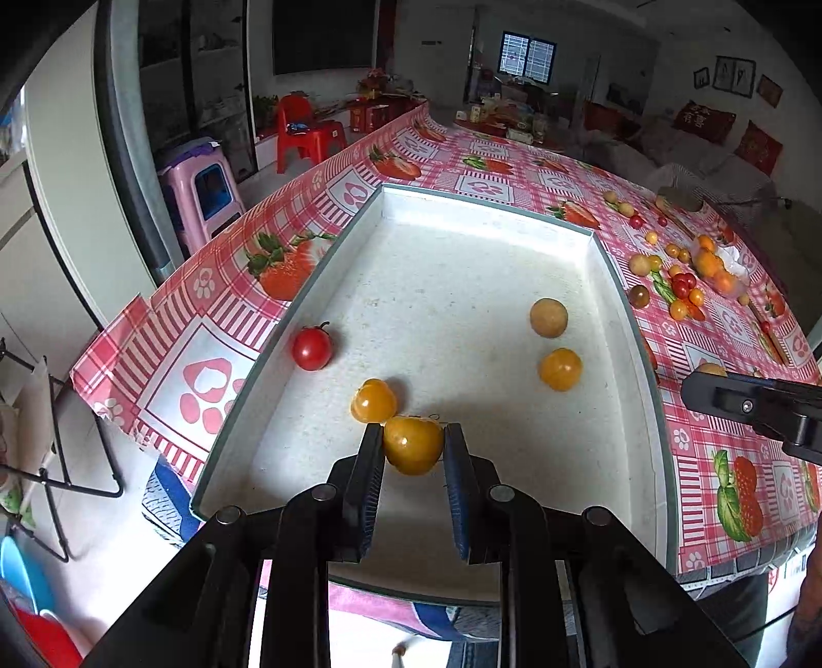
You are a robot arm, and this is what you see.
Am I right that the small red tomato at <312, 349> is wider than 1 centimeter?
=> yes
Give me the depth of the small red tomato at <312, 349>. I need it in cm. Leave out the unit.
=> 16
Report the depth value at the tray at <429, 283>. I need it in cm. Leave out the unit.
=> 23
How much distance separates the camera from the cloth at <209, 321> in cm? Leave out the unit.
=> 16
